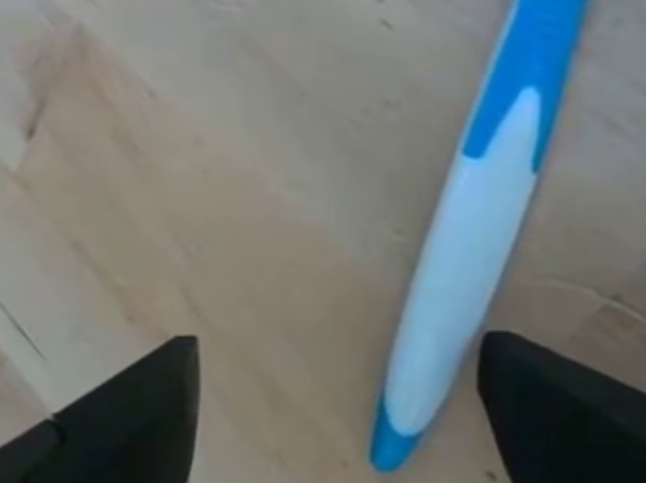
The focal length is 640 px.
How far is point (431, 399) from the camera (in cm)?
11.0
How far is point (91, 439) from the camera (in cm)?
6.9
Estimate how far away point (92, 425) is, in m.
0.073
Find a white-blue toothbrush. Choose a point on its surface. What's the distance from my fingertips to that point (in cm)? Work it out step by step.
Where the fingertips would meet: pixel (357, 366), depth ≈ 10.9 cm
White-blue toothbrush: pixel (476, 235), depth ≈ 10.0 cm
Forward = object depth − fingertip depth = 10.0 − 10.9 = -0.9 cm
Right of the fingertips ≈ 1.8 cm
Down from the fingertips ≈ -2.2 cm
Total distance = √(forward² + right² + down²) = √((-0.9)² + 1.8² + (-2.2)²) = 3.0 cm
